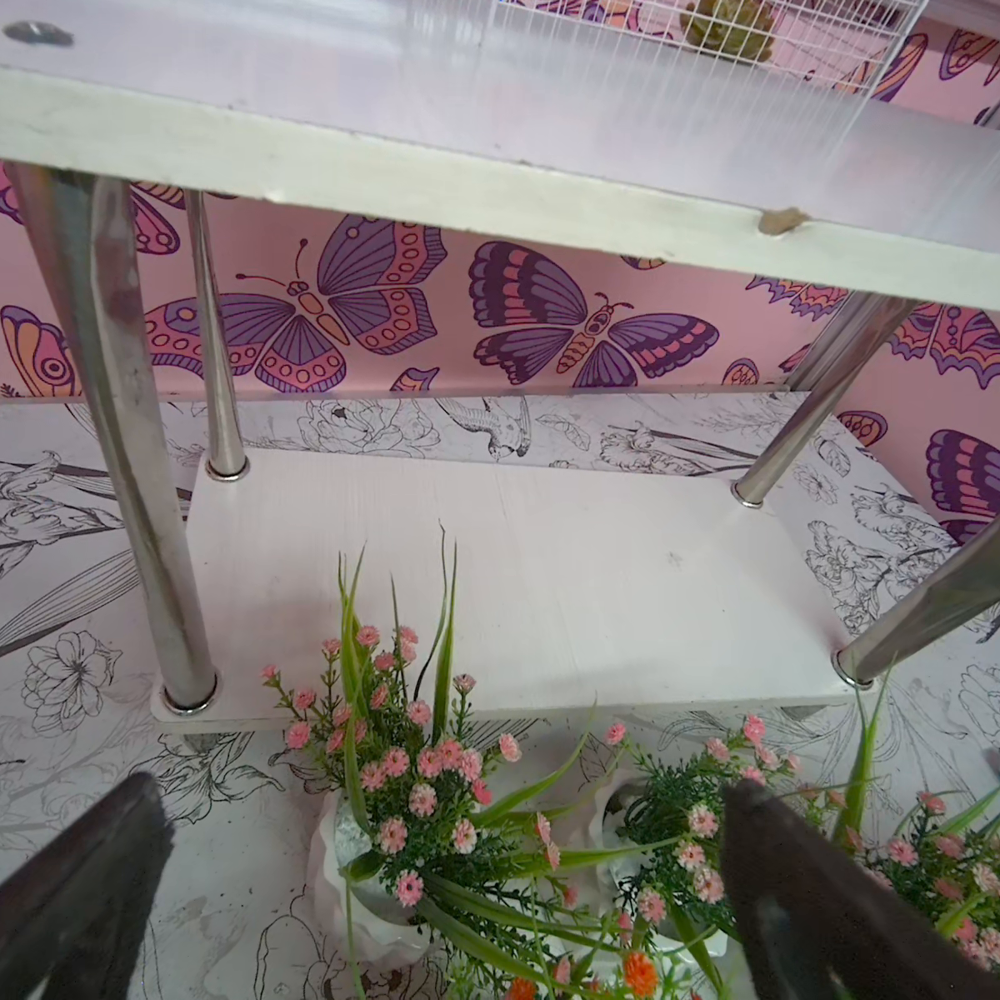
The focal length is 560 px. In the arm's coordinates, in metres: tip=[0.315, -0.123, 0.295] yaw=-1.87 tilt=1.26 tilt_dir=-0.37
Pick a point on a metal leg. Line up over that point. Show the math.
Metal leg: pixel (74, 206)
Where the gripper would land: (331, 997)
Offset right in the image ~ -0.092 m
Offset up in the image ~ 0.098 m
Image right, in the arm's axes = (cos(yaw), sin(yaw)) = (cos(-1.87), sin(-1.87)) = (-0.295, -0.956)
Image up, in the arm's axes = (-sin(yaw), cos(yaw)) = (0.956, -0.295)
Move = offset right * image right + offset up * image up = -0.092 * (-0.295, -0.956) + 0.098 * (0.956, -0.295) = (0.121, 0.059) m
Target = tip + move = (0.315, -0.123) + (0.121, 0.059) = (0.436, -0.064) m
Length of the move = sqrt(0.121**2 + 0.059**2) = 0.135 m
Lined up already (within 0.02 m)? 0.135 >= 0.02, so no
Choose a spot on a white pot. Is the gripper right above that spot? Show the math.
White pot: pixel (391, 946)
Where the gripper would land: (331, 997)
Offset right in the image ~ 0.021 m
Offset up in the image ~ 0.011 m
Image right, in the arm's axes = (cos(yaw), sin(yaw)) = (cos(-1.87), sin(-1.87)) = (-0.295, -0.956)
Image up, in the arm's axes = (-sin(yaw), cos(yaw)) = (0.956, -0.295)
Move = offset right * image right + offset up * image up = 0.021 * (-0.295, -0.956) + 0.011 * (0.956, -0.295) = (0.004, -0.023) m
Target = tip + move = (0.315, -0.123) + (0.004, -0.023) = (0.319, -0.146) m
Length of the move = sqrt(0.004**2 + (-0.023)**2) = 0.023 m
Lined up (within 0.02 m)? 0.023 >= 0.02, so no
